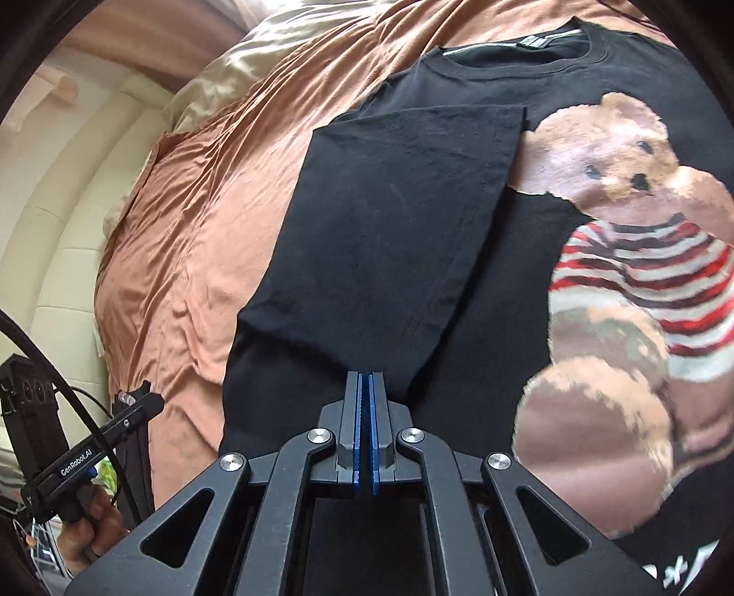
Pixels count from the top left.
the surface at column 393, row 161 rearward offset from the surface at column 524, row 215	6.0 cm
lens-to-surface at column 433, row 303 distance	13.1 cm
depth reading for the surface at column 132, row 362	41.6 cm
measured depth of the surface at column 142, row 278	46.9 cm
the surface at column 563, row 277 z distance from camera	9.9 cm
the surface at column 142, row 278–the surface at column 132, row 362 distance	17.6 cm
measured depth of the surface at column 467, row 298	12.4 cm
the surface at column 467, row 298 → the surface at column 524, row 215 length	5.3 cm
